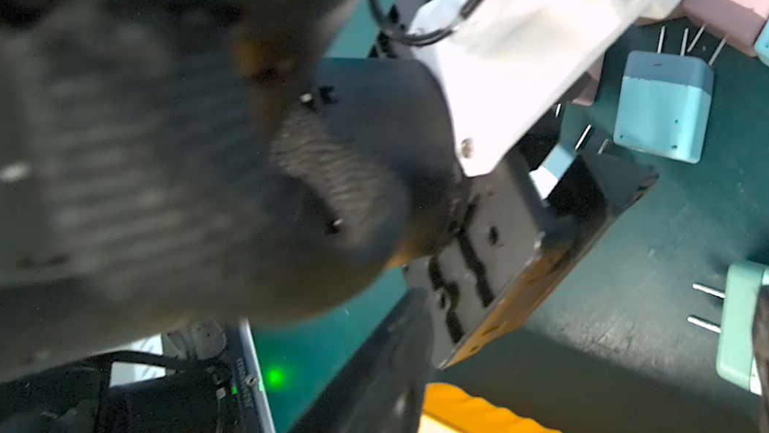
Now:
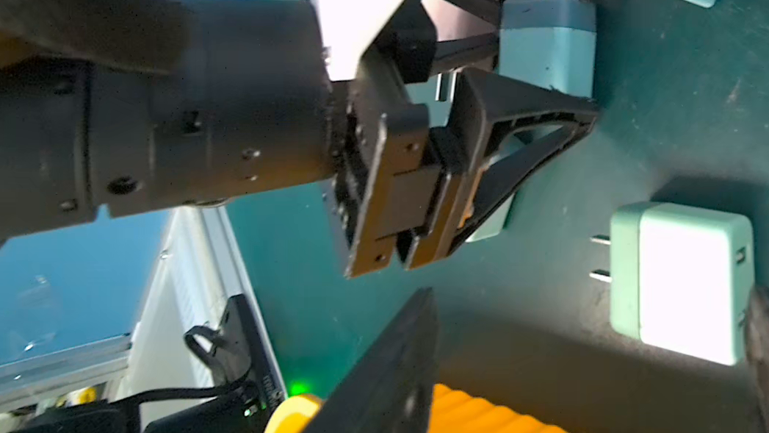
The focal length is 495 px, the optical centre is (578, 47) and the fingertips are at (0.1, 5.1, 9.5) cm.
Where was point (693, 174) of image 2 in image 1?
out of view
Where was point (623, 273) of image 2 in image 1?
[735, 327]
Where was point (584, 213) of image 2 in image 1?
[675, 259]
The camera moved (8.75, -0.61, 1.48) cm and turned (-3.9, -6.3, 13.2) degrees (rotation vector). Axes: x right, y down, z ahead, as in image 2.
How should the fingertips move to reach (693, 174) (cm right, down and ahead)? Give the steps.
Same point in image 1: out of view, so can't triangulate
Depth by eye ≈ 19.2 cm
Right of the camera ≈ 4.5 cm
Down from the camera ≈ 4.6 cm
From the fingertips = (right, down, depth) - fingertips = (4.5, 4.6, 19.2) - (0.1, 5.1, 9.5) = (4.4, -0.5, 9.7) cm
Is that point where the fingertips would close? no
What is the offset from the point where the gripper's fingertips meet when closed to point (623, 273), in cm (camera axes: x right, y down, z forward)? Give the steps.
Same point in image 1: (735, 327)
Lens distortion: small
With the camera's turn undone = (735, 327) rotated by (3.9, 6.3, -13.2) degrees = (849, 247)
Parallax in x = 849 - 623 = 226 px
Pixels from centre = 849 - 578 = 271 px
Depth = (focal length * move right - pixels from centre * move ahead) / parallax = (495 * 8.75 - 271 * 1.48) / 226 = (4331.25 - 401.08) / 226 = 3930.17 / 226 = 17.4 cm
Right of the camera ≈ 1.6 cm
Down from the camera ≈ 7.4 cm
From the fingertips = (right, down, depth) - fingertips = (1.6, 7.4, 17.4) - (0.1, 5.1, 9.5) = (1.5, 2.3, 7.9) cm
Is that point where the fingertips would close? no
